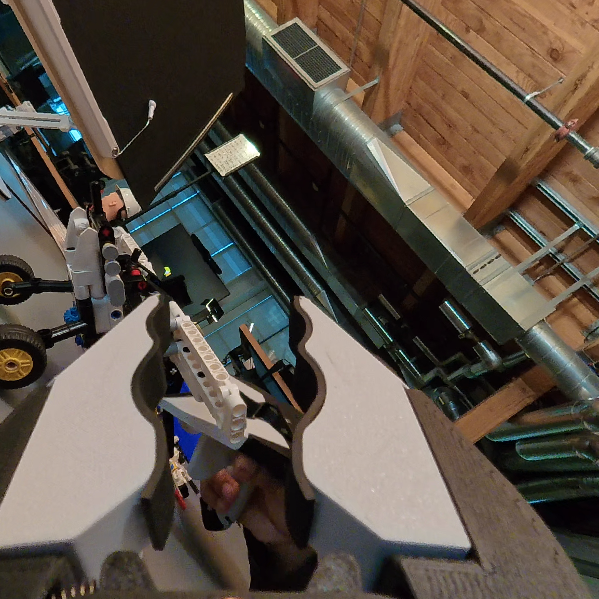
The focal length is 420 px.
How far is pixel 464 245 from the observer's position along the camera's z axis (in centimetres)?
308.2

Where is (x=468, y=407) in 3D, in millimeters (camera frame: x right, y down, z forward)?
(1621, 1099, 4351)

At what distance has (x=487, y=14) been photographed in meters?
3.024

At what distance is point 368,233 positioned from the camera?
499.8cm

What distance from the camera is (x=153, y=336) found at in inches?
4.20

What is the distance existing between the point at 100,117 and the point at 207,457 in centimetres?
38.9

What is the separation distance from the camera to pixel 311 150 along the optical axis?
5.047m

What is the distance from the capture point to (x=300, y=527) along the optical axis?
0.074 m

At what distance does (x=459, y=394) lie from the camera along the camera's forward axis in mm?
4369

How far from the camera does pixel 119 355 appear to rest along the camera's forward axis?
0.314 feet

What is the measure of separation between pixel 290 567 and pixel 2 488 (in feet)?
1.044

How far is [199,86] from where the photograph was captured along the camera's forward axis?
2.031ft

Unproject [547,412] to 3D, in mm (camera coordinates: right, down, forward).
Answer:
(1569, 756, 2923)

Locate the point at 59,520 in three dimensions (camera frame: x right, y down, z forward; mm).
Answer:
(-38, 35, 57)
